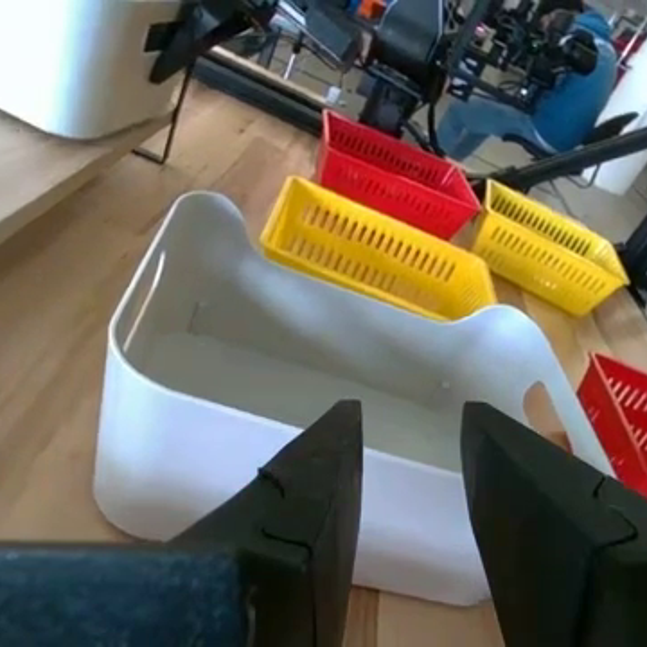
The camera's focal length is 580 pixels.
<question>Which lateral side of the white basket at 247,342, as seen in the photo, are the fingertips on?</question>
<answer>right</answer>
<question>Does the red basket at 407,182 sit farther than 40 mm from the gripper's aim axis?</question>
<answer>No</answer>
<question>Tell me whether the white basket at 247,342 needs to go down or up in the image to reach the red basket at 407,182.</question>
<answer>up</answer>
